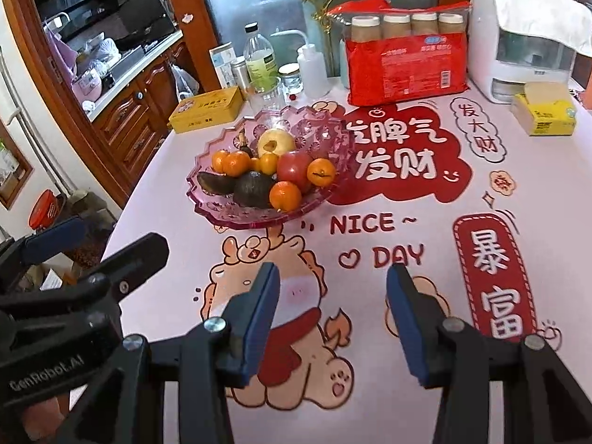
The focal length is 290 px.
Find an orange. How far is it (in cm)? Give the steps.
Pixel: (285, 196)
Edges: (269, 196), (301, 196)
Size in the image = 301 - 269 = 32 px
True size ≈ 4.6 cm
Distance = focal length × true size / size in the image = 290 × 4.6 / 32 = 41.7 cm
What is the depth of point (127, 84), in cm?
120.6
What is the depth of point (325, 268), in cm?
37.4
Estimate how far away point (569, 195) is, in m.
0.382
